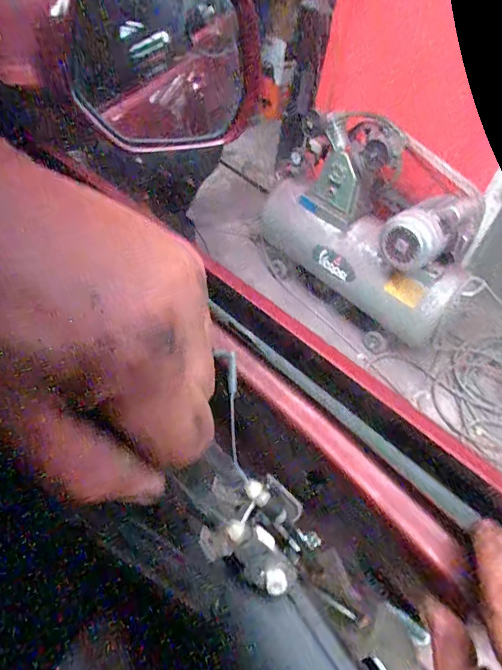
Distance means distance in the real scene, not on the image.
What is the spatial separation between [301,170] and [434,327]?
88.8 centimetres

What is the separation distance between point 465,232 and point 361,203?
442 mm

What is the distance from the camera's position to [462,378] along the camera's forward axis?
1730 mm

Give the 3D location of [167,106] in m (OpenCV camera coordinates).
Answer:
(-0.139, -0.380, 0.688)

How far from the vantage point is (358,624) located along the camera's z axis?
0.663 feet

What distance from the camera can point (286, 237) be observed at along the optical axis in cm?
196.3

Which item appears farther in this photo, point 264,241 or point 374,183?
point 264,241

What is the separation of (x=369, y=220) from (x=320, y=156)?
0.351m

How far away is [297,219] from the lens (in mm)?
1860

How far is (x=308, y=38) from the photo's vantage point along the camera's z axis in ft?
7.176

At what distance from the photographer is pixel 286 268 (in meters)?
1.999

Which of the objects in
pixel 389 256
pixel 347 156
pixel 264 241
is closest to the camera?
pixel 389 256

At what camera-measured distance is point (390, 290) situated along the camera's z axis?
1642 millimetres

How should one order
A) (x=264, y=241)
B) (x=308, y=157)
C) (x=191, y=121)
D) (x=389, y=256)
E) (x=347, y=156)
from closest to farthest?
(x=191, y=121)
(x=389, y=256)
(x=347, y=156)
(x=308, y=157)
(x=264, y=241)

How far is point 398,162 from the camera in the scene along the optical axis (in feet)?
5.223

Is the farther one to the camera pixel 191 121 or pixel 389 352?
pixel 389 352

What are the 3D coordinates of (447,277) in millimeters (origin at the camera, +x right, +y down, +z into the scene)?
(706, -206, 1489)

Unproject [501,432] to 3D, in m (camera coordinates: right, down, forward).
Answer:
(0.939, 0.367, 1.550)

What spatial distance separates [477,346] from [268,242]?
1.057 metres

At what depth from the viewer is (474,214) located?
1.462 m

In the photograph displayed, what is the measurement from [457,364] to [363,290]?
0.523 metres

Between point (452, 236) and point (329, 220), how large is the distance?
52.7cm

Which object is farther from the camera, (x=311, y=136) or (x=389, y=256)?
(x=311, y=136)
